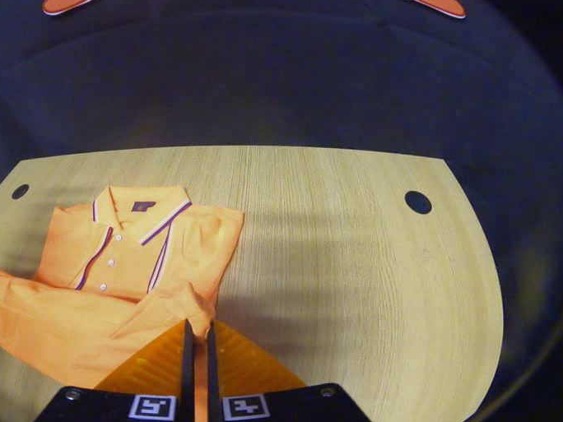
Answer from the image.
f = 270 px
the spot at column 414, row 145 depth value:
0.482m
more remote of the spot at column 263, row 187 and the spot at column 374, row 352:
the spot at column 263, row 187
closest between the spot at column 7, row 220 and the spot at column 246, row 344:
the spot at column 246, row 344
